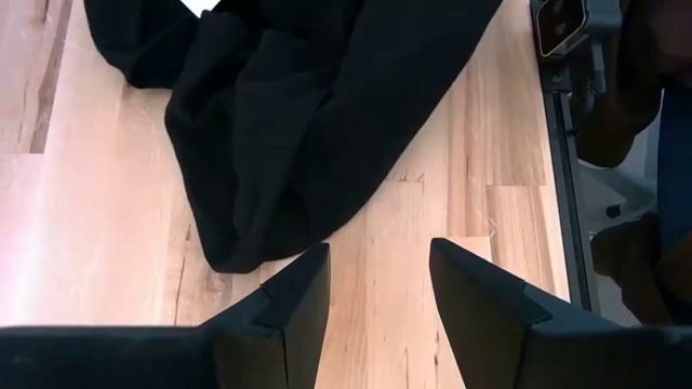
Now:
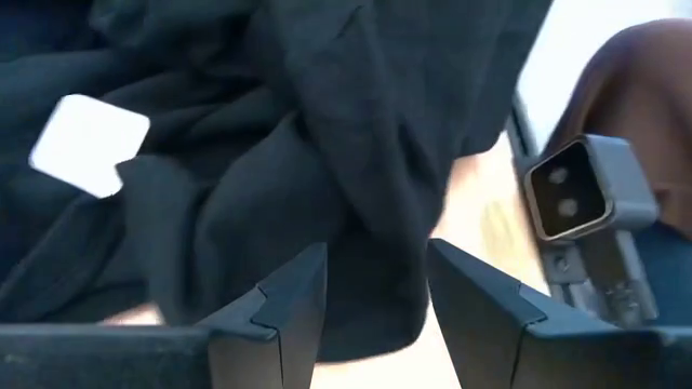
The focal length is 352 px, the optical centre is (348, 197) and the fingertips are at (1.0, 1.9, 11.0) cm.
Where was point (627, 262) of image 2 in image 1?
[595, 60]
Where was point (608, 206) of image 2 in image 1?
[584, 18]
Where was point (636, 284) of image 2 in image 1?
[598, 73]
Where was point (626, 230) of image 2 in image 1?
[598, 41]
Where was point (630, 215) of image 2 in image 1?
[600, 24]
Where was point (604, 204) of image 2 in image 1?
[583, 17]
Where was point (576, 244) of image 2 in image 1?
[566, 59]
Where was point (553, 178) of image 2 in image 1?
[554, 9]
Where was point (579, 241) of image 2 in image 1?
[567, 56]
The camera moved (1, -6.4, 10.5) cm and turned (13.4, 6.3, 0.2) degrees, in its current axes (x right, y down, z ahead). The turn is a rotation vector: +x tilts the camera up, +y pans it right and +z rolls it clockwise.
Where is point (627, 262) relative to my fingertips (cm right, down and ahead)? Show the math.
In image 1: (595, 60)
Lens distortion: small
Without the rotation = (595, 60) rotated by (-13.4, -6.3, -0.2) degrees = (529, 153)
Shift in y = 153 − 262 = -109 px
Pixels from centre = 153 − 197 = -44 px
Depth = (focal length × move down − pixels from centre × move ahead) / shift = (352 × (-6.4) − (-44) × 10.5) / (-109) = (-2252.8 − (-462)) / (-109) = -1790.8 / (-109) = 16.4 cm
Right of the camera ≈ 13.2 cm
Down from the camera ≈ 3.0 cm
From the fingertips = (right, down, depth) − fingertips = (13.2, 3.0, 16.4) − (1.0, 1.9, 11.0) = (12.2, 1.1, 5.4) cm
Would closing now pinch that exact spot? no
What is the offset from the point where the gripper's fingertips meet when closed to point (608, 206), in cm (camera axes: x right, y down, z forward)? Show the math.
In image 1: (584, 18)
Lens distortion: small
Without the rotation = (584, 18) rotated by (-13.4, -6.3, -0.2) degrees = (515, 119)
Shift in x = 515 − 608 = -93 px
Pixels from centre = 515 − 348 = 167 px
Depth = (focal length × move right − pixels from centre × move ahead) / shift = (352 × 1 − 167 × 10.5) / (-93) = (352 − 1753.5) / (-93) = -1401.5 / (-93) = 15.1 cm
Right of the camera = (x − centre x) × depth / focal length = (608 − 348) × 15.1 / 352 = 11.2 cm
Down from the camera = (y − centre y) × depth / focal length = (206 − 197) × 15.1 / 352 = 0.4 cm
From the fingertips = (right, down, depth) − fingertips = (11.2, 0.4, 15.1) − (1.0, 1.9, 11.0) = (10.2, -1.5, 4.1) cm
Would closing now pinch that exact spot? no
